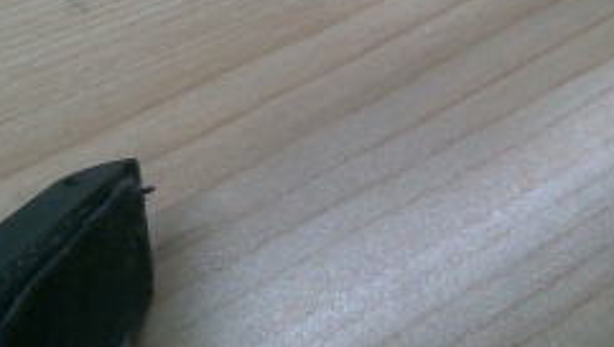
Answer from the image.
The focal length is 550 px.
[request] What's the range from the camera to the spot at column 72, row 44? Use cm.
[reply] 12.3 cm
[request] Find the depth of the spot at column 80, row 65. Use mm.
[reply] 121 mm
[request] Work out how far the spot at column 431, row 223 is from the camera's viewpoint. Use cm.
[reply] 9.9 cm
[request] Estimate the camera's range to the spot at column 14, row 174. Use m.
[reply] 0.111 m
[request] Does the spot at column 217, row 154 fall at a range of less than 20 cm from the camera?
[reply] Yes
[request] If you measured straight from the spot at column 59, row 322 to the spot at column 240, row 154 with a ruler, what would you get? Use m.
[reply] 0.048 m
